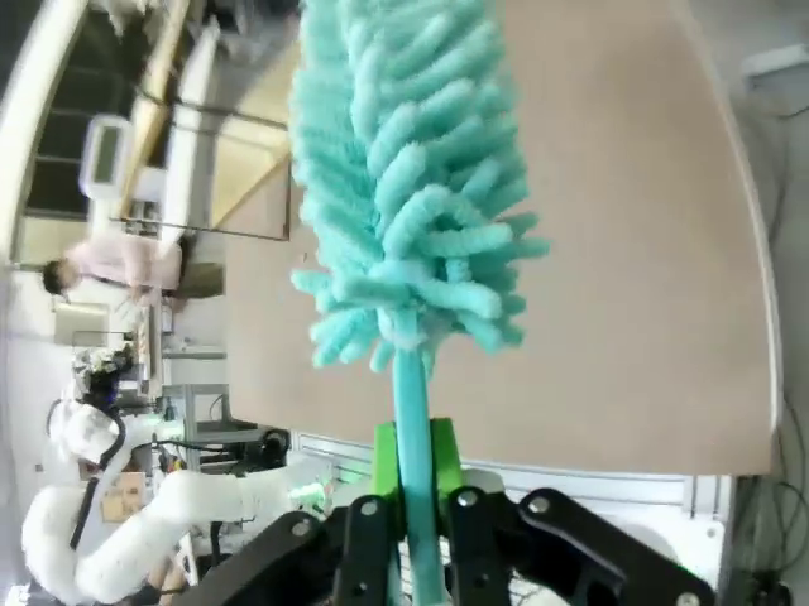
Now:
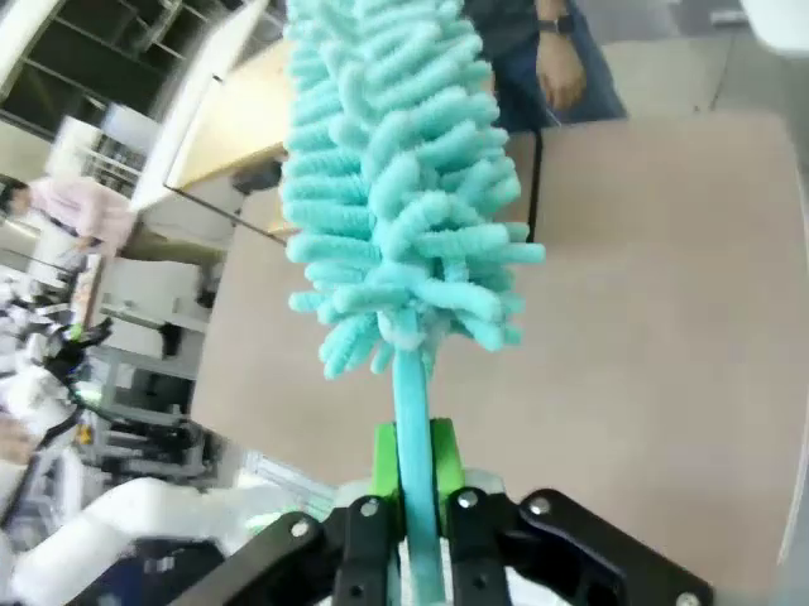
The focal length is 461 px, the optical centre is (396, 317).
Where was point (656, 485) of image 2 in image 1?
[576, 354]
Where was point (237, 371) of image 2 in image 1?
[255, 364]
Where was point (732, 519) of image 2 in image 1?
[673, 375]
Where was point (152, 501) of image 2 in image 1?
[190, 492]
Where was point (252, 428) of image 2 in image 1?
[272, 408]
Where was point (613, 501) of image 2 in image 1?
[541, 383]
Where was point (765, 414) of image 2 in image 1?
[675, 238]
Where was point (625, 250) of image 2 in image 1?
hidden
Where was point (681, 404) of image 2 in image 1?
[579, 258]
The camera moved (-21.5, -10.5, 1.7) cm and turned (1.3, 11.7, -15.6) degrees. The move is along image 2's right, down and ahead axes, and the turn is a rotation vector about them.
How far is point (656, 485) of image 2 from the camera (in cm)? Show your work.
In image 1: (576, 354)
Lens distortion: too large to triangulate
Depth by eye ≈ 42.4 cm
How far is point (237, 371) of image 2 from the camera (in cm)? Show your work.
In image 1: (255, 364)
Lens distortion: too large to triangulate
Depth by eye ≈ 93.8 cm
